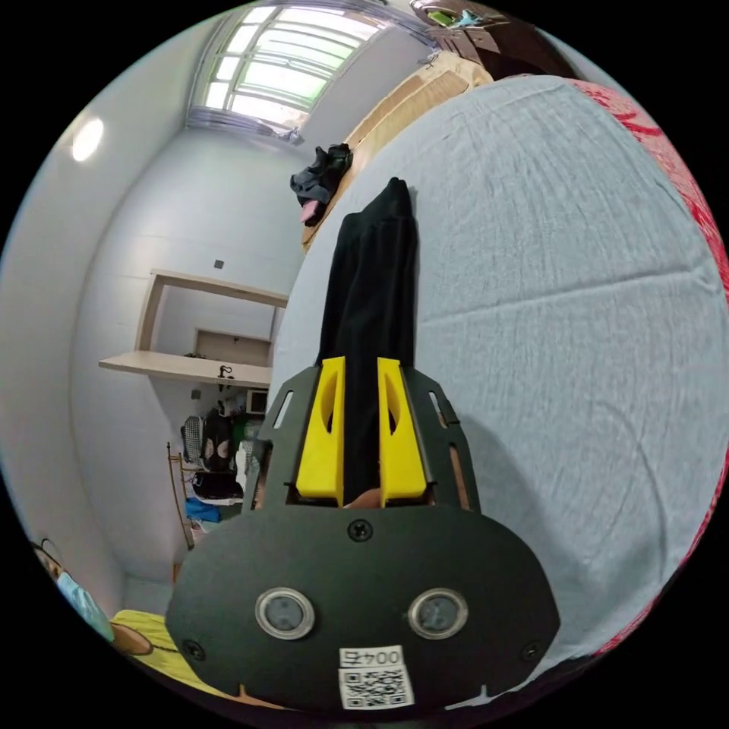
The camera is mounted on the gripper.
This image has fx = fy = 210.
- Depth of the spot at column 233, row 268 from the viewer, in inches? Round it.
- approximately 88 in
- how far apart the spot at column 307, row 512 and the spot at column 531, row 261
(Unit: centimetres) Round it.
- approximately 22 cm
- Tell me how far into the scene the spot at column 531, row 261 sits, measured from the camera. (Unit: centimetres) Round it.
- approximately 13 cm
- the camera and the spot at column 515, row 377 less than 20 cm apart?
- yes
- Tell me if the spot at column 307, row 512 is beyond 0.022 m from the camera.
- yes
